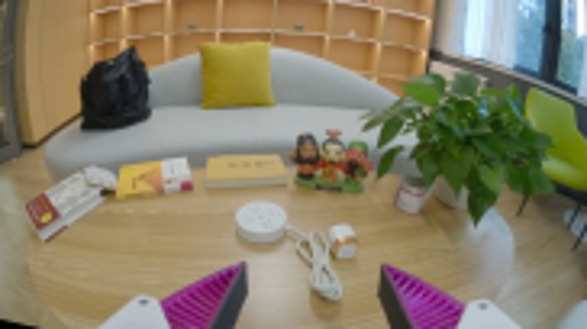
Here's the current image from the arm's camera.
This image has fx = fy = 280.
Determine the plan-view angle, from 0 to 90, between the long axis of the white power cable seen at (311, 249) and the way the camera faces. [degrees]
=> 15 deg
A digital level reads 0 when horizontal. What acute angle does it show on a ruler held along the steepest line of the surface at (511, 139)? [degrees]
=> 29 deg
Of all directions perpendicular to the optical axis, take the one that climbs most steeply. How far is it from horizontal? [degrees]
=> 62 deg
